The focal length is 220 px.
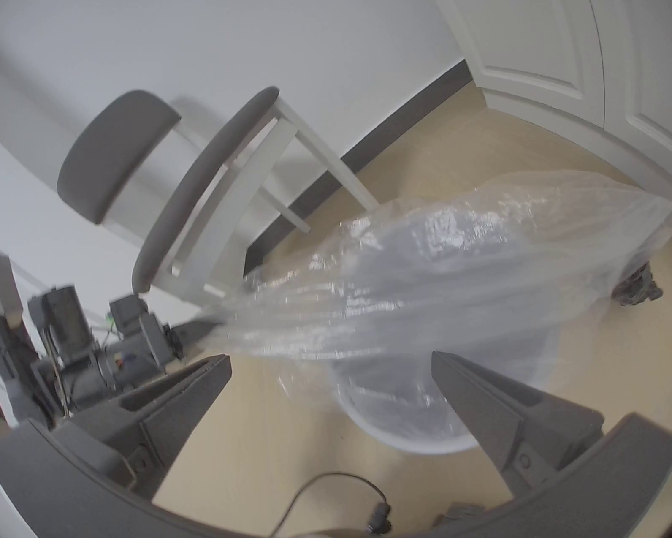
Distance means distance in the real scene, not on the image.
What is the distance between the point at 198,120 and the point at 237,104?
0.144m

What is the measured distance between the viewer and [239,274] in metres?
0.834

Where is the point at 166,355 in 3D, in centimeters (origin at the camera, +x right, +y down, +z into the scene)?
(-14.2, 7.6, 15.0)

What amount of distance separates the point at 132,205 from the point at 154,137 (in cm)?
27.2

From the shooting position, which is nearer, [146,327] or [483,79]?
[146,327]

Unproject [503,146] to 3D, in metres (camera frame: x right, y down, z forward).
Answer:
(0.439, -0.305, 0.432)

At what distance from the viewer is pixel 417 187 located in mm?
578

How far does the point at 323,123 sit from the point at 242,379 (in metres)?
0.943

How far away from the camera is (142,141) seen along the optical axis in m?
0.394

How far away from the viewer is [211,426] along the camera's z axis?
2.315 feet

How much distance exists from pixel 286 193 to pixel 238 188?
0.551 meters

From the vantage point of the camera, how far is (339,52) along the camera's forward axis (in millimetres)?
488

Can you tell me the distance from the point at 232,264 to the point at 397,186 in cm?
67.6

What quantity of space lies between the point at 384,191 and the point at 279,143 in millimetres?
421

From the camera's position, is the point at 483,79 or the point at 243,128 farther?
the point at 483,79

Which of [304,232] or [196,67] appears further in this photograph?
[304,232]

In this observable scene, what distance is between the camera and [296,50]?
46.2 cm

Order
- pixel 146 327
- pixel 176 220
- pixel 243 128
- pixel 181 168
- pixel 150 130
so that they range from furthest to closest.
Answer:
pixel 181 168 > pixel 150 130 > pixel 243 128 > pixel 176 220 > pixel 146 327

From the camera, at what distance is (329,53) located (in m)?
0.485

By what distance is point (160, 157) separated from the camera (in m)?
0.574

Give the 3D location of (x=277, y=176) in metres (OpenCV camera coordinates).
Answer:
(-0.219, -0.341, 0.756)

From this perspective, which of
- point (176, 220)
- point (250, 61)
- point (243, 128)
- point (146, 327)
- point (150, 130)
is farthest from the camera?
point (250, 61)

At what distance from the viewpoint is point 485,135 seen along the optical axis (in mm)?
480
